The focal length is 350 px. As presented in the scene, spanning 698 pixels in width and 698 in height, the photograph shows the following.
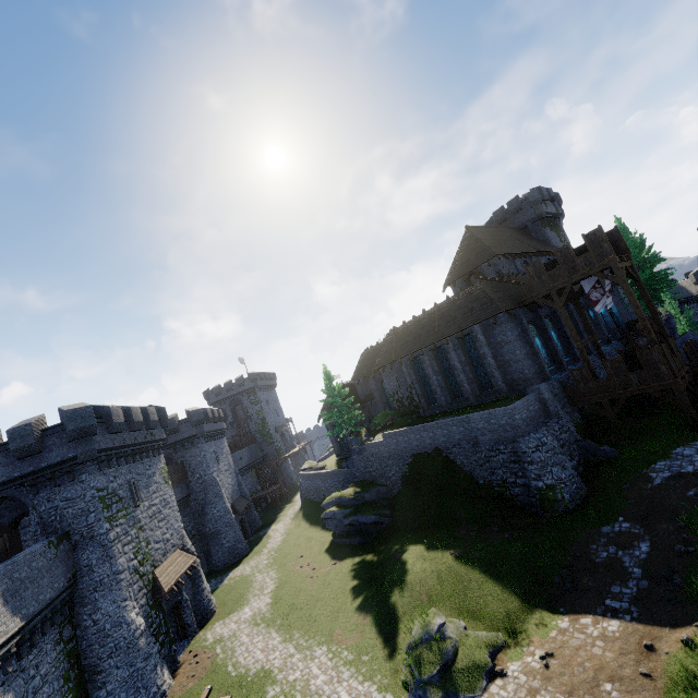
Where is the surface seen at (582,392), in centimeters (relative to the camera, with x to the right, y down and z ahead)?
(1633, 301, 2436)

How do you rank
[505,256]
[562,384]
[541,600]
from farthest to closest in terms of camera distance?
[505,256] → [562,384] → [541,600]

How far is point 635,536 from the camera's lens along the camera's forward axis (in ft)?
50.7

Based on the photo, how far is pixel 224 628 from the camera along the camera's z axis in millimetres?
24531

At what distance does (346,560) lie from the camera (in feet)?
92.1

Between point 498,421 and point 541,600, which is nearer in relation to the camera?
point 541,600

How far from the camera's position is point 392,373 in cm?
3612

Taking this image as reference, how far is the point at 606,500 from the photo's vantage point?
18.1 m

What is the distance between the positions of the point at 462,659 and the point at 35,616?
1834 centimetres

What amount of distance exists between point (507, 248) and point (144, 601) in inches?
1656

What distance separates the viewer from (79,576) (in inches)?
764

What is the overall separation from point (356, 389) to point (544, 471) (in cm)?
2881

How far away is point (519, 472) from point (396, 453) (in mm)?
11583

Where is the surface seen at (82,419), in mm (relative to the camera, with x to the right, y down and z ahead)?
(-15807, 4170, 20688)

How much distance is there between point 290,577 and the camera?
94.1 feet

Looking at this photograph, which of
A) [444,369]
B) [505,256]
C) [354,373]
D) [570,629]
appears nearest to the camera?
[570,629]

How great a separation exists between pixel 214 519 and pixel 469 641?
31.5 meters

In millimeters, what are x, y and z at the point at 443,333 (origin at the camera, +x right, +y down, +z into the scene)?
(8071, -1353, 29859)

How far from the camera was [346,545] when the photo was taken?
30828 mm

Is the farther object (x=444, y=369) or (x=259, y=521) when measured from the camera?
(x=259, y=521)

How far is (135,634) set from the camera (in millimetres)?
19438

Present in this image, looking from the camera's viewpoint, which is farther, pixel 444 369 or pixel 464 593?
pixel 444 369

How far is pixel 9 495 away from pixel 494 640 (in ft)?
87.1
